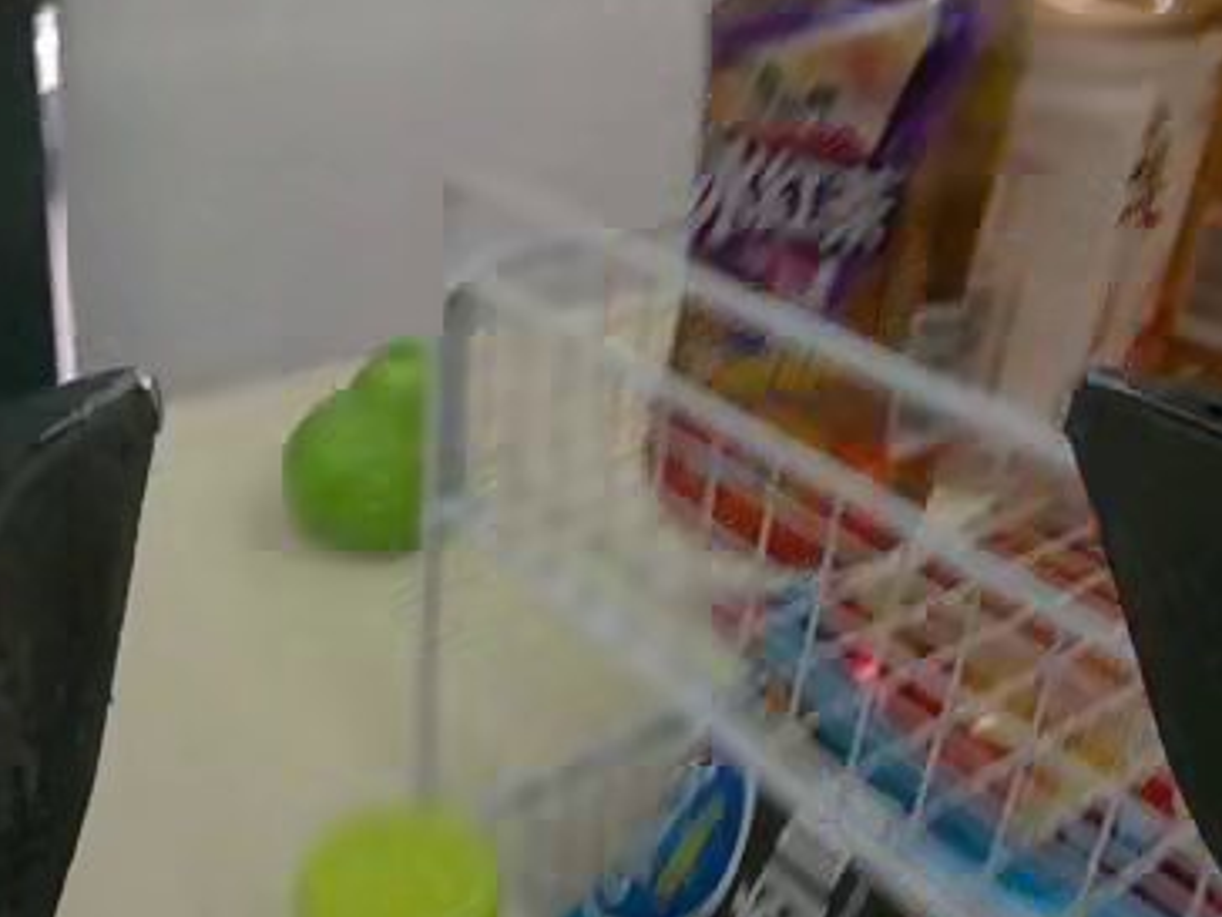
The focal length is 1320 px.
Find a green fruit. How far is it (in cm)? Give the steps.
Pixel: (350, 465)
Endpoints: (346, 550), (360, 369)
Apparent size = sqrt((360 - 346)^2 + (550 - 369)^2) = 182 px
Actual size ≈ 7.2 cm
Depth = focal length * actual size / apparent size = 1320 * 7.2 / 182 = 52.2 cm
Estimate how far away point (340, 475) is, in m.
0.523
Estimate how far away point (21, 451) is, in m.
0.078
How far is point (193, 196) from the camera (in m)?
0.770
